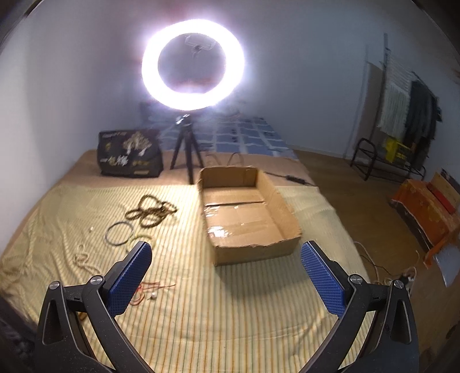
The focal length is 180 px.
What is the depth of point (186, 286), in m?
0.257
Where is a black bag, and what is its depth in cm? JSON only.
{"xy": [130, 153], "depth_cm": 49.0}
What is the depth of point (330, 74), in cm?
130.8
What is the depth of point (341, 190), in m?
1.205
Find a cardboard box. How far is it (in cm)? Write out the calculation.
Pixel: (251, 224)
Edges: (205, 219), (286, 203)
Apparent size = √((286 − 205)² + (219 − 203)²) = 83 px
Real size ≈ 18.2 cm
Distance = focal length × real size / apparent size = 180 × 18.2 / 83 = 39.5 cm
